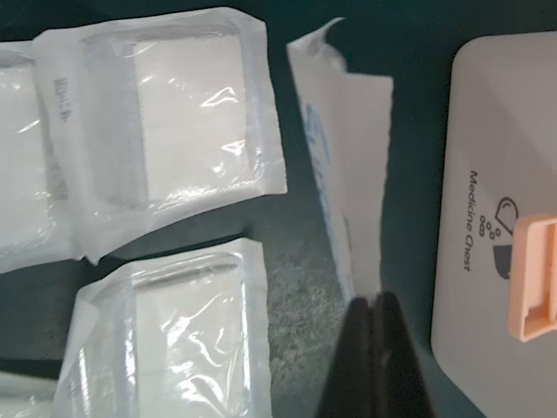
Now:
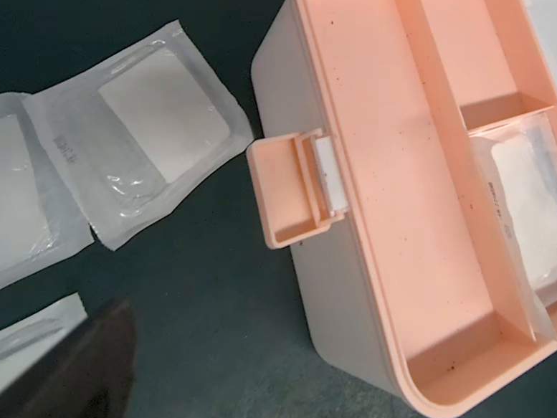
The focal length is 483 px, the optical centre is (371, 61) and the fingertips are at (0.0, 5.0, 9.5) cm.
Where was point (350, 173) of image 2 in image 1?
out of view
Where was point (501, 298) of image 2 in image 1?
out of view
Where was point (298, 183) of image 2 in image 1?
[543, 268]
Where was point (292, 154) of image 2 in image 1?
[548, 240]
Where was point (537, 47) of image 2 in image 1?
out of view
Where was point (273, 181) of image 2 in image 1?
[531, 266]
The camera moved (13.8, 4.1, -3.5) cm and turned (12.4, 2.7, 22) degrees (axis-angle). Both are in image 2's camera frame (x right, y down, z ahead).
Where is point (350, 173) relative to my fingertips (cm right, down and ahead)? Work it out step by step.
Same point in image 1: out of view, so can't triangulate
Depth by eye ~ 22.6 cm
Right of the camera ~ -1.0 cm
Down from the camera ~ 4.9 cm
From the fingertips = (right, down, depth) - fingertips = (-1.0, 4.9, 22.6) - (0.0, 5.0, 9.5) = (-1.0, -0.1, 13.1) cm
Is that point where the fingertips would close? no
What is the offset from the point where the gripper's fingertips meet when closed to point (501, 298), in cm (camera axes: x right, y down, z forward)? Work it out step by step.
Same point in image 1: out of view, so can't triangulate
Depth by eye ~ 25.7 cm
Right of the camera ~ 7.0 cm
Down from the camera ~ 11.8 cm
From the fingertips = (right, down, depth) - fingertips = (7.0, 11.8, 25.7) - (0.0, 5.0, 9.5) = (7.0, 6.8, 16.2) cm
Is that point where the fingertips would close? no
